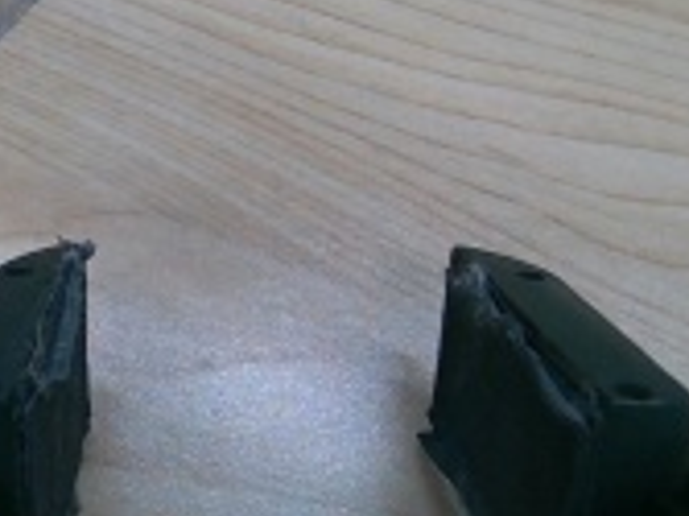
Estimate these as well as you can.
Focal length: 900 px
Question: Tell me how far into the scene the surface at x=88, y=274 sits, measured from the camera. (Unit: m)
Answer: 0.115

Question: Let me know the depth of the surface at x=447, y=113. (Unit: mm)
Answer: 137

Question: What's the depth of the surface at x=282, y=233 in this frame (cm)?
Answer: 12.3

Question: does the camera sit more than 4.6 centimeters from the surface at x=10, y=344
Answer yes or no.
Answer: yes

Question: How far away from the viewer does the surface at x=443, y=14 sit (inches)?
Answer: 5.8

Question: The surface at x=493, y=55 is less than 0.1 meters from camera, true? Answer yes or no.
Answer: no

